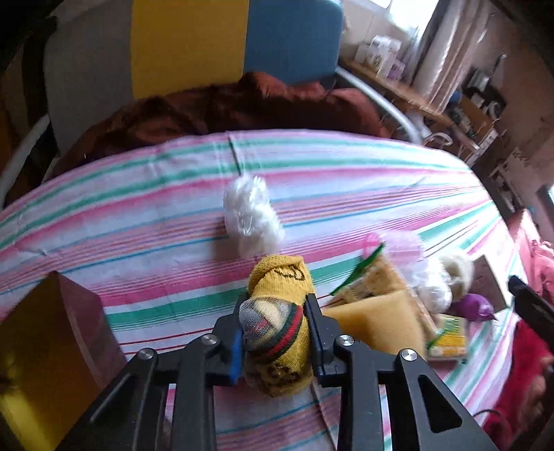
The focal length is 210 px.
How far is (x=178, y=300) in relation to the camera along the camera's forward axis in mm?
142

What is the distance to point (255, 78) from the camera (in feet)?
1.569

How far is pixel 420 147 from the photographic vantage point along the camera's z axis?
0.405 meters

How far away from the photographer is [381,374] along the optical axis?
59 millimetres

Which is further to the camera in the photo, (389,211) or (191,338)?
(389,211)

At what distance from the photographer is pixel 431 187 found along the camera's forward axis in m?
0.313

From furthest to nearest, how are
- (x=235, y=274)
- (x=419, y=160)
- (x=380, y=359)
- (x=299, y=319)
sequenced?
(x=419, y=160) > (x=235, y=274) > (x=299, y=319) > (x=380, y=359)

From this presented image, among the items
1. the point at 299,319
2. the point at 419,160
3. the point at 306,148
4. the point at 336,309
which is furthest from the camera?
the point at 419,160

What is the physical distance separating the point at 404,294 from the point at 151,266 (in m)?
0.189

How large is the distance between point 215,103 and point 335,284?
1.747 ft

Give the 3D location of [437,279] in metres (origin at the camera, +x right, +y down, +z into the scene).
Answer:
(0.150, 0.047, 0.152)

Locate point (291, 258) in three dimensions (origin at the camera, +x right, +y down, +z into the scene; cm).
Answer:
(0.8, 1.8, 11.8)

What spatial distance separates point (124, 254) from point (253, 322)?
0.460 ft

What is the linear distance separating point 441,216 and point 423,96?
1.269 metres

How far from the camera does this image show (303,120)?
0.396m

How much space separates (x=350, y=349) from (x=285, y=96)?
0.473 metres

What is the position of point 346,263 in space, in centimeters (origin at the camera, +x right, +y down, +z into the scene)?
(6.5, 3.5, 19.0)

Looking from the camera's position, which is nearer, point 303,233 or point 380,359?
point 380,359

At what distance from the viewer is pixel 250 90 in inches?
18.66

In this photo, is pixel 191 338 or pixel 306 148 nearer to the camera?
pixel 191 338

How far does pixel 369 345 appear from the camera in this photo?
9.7cm

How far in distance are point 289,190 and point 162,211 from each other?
131mm

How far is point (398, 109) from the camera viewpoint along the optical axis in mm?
666
